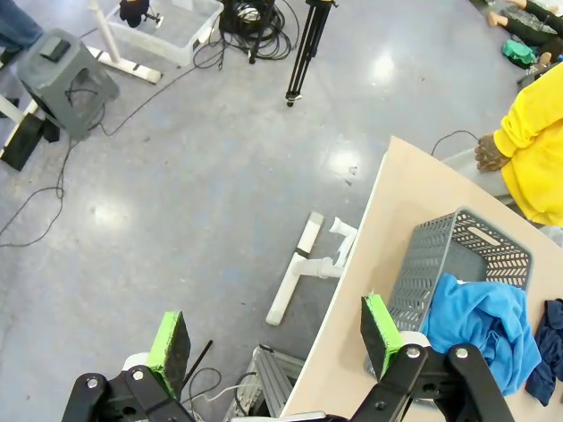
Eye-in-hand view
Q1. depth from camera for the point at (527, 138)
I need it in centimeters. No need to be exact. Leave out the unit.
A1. 63

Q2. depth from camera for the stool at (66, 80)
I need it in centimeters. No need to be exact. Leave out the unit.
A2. 100

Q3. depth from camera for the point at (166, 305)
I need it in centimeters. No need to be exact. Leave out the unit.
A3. 127

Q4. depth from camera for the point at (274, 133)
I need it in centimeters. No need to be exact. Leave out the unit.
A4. 146

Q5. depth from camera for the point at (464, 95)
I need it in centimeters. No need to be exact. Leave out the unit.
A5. 173

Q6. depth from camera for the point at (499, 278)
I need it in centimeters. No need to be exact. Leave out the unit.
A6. 51

